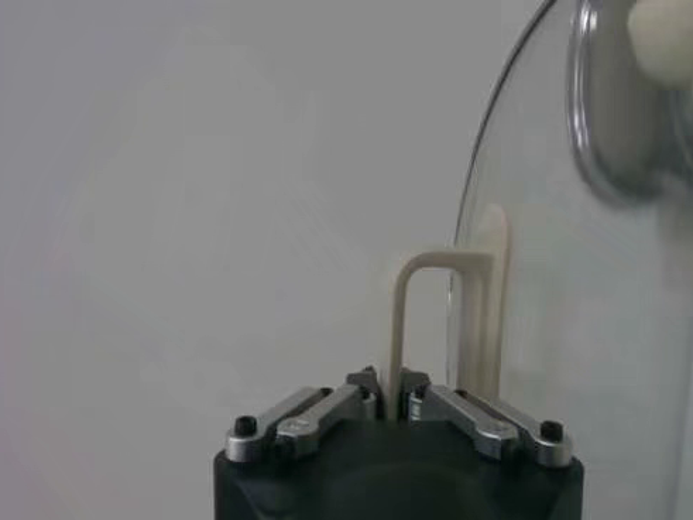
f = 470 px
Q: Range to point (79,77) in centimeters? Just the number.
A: 56.0
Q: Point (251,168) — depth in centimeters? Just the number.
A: 53.5
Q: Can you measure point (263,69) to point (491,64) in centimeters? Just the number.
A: 25.3
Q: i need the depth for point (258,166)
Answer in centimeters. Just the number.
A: 53.4
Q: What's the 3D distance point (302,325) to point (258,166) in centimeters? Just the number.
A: 18.8
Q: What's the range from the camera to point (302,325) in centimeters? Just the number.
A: 53.4
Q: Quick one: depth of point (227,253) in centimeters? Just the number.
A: 54.3
